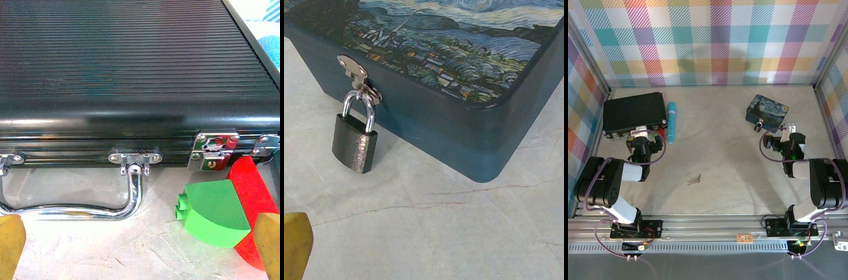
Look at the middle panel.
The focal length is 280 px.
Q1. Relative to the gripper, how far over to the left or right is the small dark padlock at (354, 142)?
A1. 0.058 metres to the left or so.

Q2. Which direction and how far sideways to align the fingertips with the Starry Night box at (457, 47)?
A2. Best guess: 0.003 metres to the right.

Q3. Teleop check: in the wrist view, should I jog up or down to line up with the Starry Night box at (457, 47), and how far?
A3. The Starry Night box at (457, 47) is 0.043 metres up.

